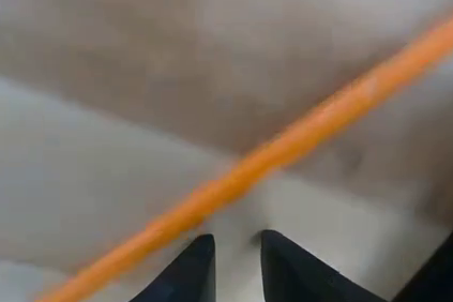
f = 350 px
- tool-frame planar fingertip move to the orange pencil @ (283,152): right 0.5 in / up 1.2 in
